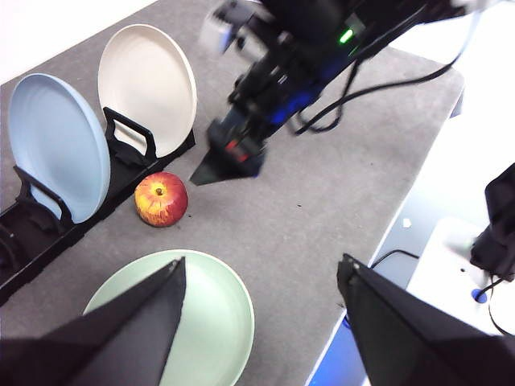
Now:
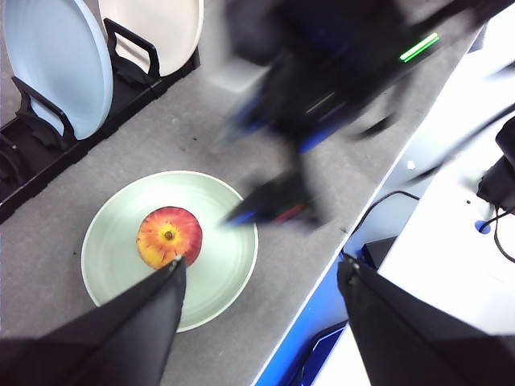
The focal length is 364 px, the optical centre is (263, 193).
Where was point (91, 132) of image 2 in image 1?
[89, 215]
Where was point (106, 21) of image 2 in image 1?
[105, 109]
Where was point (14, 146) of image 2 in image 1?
[11, 235]
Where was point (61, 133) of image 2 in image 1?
[59, 218]
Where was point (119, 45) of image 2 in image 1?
[118, 130]
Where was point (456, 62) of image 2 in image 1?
[437, 131]
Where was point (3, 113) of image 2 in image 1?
[3, 198]
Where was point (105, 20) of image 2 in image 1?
[105, 109]
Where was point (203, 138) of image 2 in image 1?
[197, 215]
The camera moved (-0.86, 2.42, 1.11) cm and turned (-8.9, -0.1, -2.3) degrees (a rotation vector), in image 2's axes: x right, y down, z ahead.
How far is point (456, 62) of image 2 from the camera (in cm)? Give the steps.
In image 1: (437, 131)
Lens distortion: small
Corrected for the turn = (437, 131) rotated by (8.9, 0.1, 2.3) degrees = (448, 78)
Parallax in y = 78 − 62 = 16 px
Pixels from centre = 78 − 193 = -115 px
Depth = (focal length × move down − pixels from centre × move ahead) ÷ parallax = (364 × 2.42 − (-115) × 1.11) ÷ 16 = (880.88 − (-127.65)) ÷ 16 = 1008.53 ÷ 16 = 63.0 cm
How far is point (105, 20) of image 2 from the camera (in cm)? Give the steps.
In image 1: (105, 109)
Lens distortion: small
Corrected for the turn = (105, 109) rotated by (8.9, 0.1, 2.3) degrees = (102, 40)
Parallax in y = 40 − 20 = 20 px
Pixels from centre = 40 − 193 = -153 px
Depth = (focal length × move down − pixels from centre × move ahead) ÷ parallax = (364 × 2.42 − (-153) × 1.11) ÷ 20 = (880.88 − (-169.83)) ÷ 20 = 1050.71 ÷ 20 = 52.5 cm
